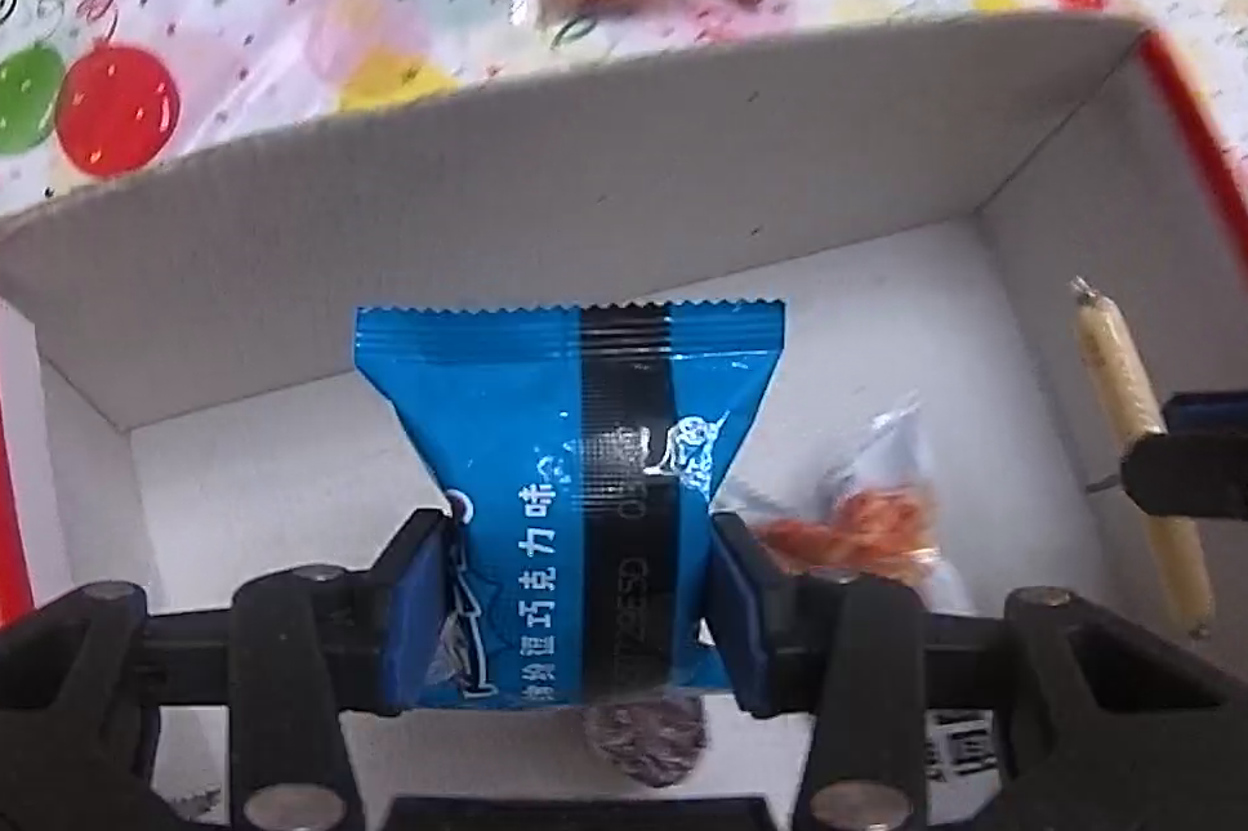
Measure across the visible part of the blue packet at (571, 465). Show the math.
Physical span ≈ 6.1 cm
Opposite edges: (569, 307), (576, 702)
Span in the image = √((576 − 569)² + (702 − 307)²) = 395 px
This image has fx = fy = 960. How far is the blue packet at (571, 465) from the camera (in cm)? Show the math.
Depth = focal length × physical span / span in the image = 960 × 6.1 / 395 = 14.8 cm
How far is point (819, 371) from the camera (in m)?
0.272
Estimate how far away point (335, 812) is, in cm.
5.9
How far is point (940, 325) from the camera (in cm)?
28.5
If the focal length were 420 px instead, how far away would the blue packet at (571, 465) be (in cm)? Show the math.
Depth = focal length × physical span / span in the image = 420 × 6.1 / 395 = 6.5 cm
